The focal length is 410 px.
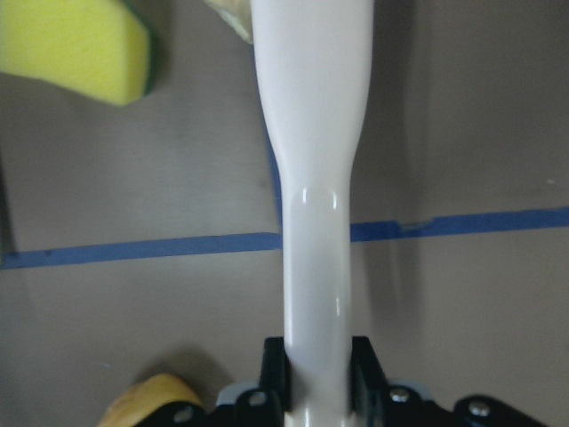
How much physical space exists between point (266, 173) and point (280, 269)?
0.171 ft

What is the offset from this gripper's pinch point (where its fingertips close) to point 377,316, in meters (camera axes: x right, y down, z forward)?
(0.036, -0.004, 0.060)

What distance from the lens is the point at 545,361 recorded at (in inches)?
8.59

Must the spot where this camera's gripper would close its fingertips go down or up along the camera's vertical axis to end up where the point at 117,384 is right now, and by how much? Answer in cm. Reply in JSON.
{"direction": "down", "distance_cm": 4.7}

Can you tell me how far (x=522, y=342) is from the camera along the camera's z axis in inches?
8.50

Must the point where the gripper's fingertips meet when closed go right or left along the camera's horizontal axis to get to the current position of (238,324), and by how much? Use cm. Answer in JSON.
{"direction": "left", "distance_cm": 3.9}

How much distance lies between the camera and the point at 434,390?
231mm

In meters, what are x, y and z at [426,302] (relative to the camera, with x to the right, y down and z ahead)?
(0.071, 0.047, 0.214)

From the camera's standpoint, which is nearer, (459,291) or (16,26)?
(16,26)

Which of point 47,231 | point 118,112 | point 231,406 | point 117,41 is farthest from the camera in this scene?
point 47,231

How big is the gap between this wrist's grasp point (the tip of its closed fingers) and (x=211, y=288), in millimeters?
86

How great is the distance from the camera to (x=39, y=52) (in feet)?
0.55

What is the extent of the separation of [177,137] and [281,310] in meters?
0.10

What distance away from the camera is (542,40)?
17.0 centimetres

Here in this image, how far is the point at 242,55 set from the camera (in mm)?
184

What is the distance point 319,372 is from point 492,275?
0.12m

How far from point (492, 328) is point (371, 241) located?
0.266ft

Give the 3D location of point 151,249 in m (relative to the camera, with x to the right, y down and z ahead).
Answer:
(-0.074, 0.021, 0.220)

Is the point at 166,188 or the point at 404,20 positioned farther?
the point at 166,188

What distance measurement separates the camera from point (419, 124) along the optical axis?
0.610 ft

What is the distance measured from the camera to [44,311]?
0.789 feet

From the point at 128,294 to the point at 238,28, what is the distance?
15.3 cm

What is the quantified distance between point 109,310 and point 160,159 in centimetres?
9.7

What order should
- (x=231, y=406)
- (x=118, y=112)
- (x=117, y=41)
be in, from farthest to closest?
(x=118, y=112)
(x=117, y=41)
(x=231, y=406)

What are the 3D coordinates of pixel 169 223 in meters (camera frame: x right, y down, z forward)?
(-0.063, 0.007, 0.214)

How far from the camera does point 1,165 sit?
21.3 cm

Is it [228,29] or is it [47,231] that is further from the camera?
[47,231]
